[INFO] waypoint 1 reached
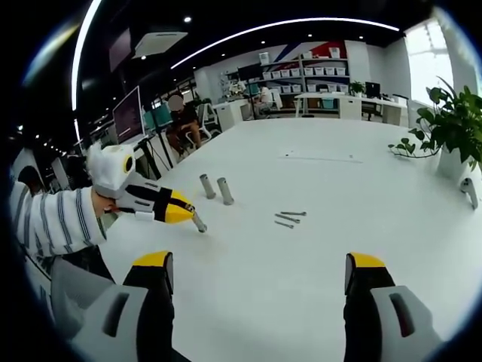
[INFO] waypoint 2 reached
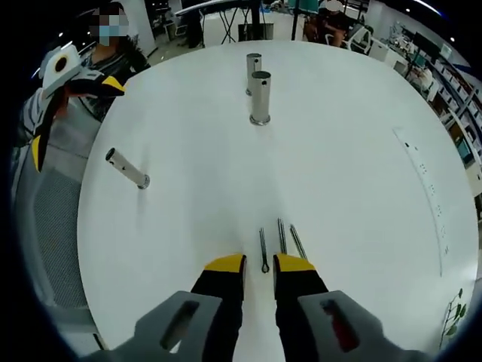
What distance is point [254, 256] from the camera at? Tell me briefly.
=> Its depth is about 0.125 m.
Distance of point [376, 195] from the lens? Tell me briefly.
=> It's roughly 0.143 m from the lens.
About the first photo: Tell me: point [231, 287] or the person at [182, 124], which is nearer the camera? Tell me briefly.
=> That's point [231, 287].
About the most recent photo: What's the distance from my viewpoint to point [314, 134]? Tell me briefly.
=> Around 0.178 m.
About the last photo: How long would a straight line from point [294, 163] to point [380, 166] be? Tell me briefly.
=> I'd say 0.125 m.
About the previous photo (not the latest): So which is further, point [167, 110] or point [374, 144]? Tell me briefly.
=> The farther one is point [167, 110].
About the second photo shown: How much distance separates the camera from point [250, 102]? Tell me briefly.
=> 0.204 m from the camera.
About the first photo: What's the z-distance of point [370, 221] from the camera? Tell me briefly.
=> Somewhere near 0.242 m.
